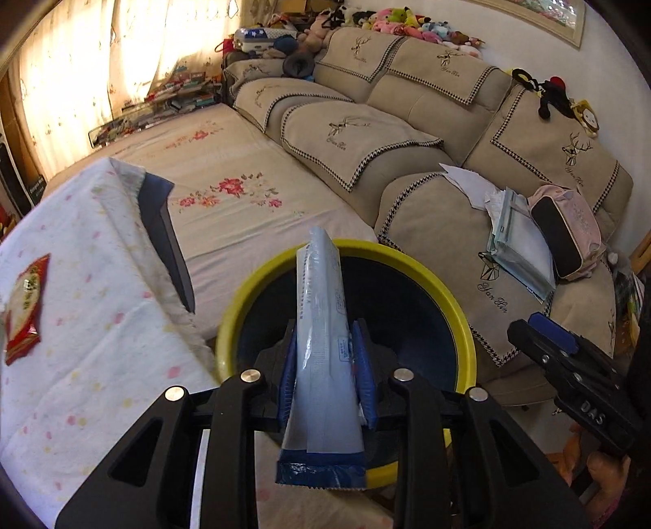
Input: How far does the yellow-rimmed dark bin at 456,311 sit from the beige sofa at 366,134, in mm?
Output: 834 millimeters
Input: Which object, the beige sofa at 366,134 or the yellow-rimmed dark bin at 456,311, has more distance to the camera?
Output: The beige sofa
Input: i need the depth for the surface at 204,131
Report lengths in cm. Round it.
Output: 136 centimeters
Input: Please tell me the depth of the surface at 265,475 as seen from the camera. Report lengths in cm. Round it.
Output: 10 centimeters
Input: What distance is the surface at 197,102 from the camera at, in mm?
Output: 1605 millimeters
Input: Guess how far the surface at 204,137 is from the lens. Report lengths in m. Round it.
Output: 1.31 meters
